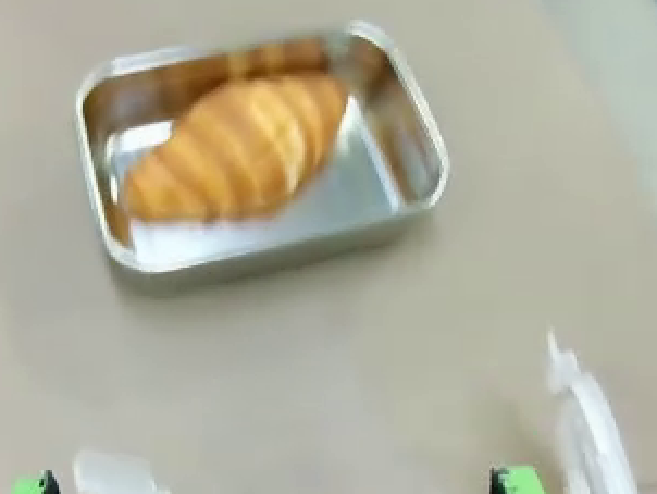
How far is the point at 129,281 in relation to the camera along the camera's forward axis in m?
0.41

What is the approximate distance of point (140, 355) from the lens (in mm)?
399

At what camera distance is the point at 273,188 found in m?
0.42

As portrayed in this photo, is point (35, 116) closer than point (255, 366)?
No

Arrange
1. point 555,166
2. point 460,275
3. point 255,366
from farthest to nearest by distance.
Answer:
point 555,166
point 460,275
point 255,366

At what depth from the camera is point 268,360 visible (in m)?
0.41

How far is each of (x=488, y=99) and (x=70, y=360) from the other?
1.010 feet

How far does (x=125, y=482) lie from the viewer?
14.57 inches

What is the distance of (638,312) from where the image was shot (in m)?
0.46

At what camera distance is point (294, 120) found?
0.43 m

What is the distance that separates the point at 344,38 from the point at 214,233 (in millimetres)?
134

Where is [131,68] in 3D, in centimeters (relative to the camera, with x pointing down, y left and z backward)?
(-9.7, 10.5, -40.9)

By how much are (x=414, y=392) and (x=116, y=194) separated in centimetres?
19.9

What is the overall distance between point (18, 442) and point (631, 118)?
1660 mm

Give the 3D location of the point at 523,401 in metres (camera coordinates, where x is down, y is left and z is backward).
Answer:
(0.084, -0.108, -0.421)

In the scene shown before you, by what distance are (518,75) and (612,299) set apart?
16.5 cm

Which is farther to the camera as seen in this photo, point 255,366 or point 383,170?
point 383,170

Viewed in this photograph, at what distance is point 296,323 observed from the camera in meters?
0.42

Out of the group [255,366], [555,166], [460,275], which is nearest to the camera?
[255,366]

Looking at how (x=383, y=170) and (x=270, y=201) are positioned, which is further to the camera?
(x=383, y=170)

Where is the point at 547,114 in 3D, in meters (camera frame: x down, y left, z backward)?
(-0.087, -0.147, -0.508)

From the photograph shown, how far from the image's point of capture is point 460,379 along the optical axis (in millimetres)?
420

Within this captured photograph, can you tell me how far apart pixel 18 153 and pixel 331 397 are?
0.23 meters
